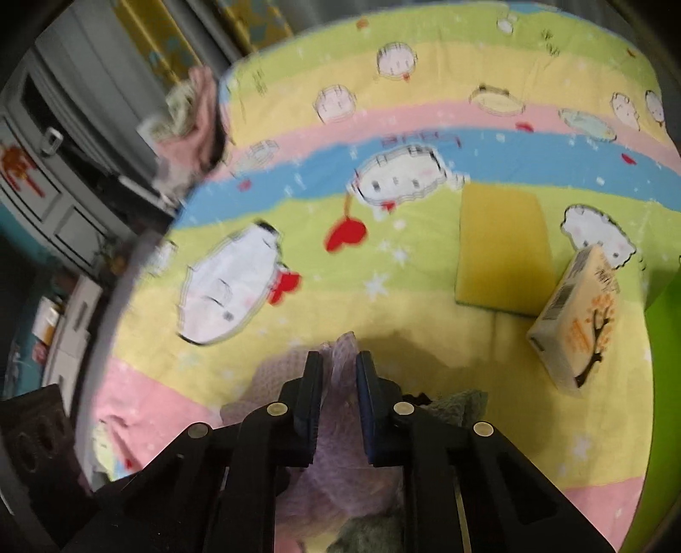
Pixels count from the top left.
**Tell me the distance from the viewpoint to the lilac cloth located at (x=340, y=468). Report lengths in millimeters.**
About 114 mm from the camera.

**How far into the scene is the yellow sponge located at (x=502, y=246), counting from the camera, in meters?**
I'd say 0.134 m.

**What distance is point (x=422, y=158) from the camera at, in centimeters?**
The depth is 25.8 cm.

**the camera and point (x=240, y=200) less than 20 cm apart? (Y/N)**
N.

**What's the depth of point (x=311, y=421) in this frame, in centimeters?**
Approximately 7.4 cm.

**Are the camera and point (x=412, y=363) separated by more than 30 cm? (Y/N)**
N.

